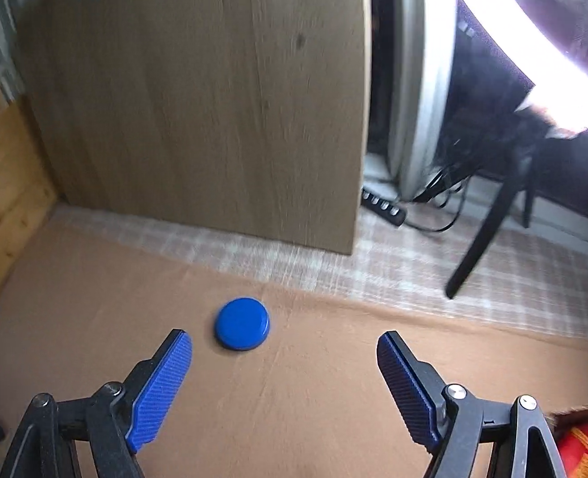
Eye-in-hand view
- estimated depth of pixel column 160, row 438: 18.0 cm
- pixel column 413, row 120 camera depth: 25.0 cm
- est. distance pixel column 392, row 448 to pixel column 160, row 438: 20.4 cm
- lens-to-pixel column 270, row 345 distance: 23.4 cm
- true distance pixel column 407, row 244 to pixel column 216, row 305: 21.6 cm
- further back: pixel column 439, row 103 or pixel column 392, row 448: Pixel column 439, row 103
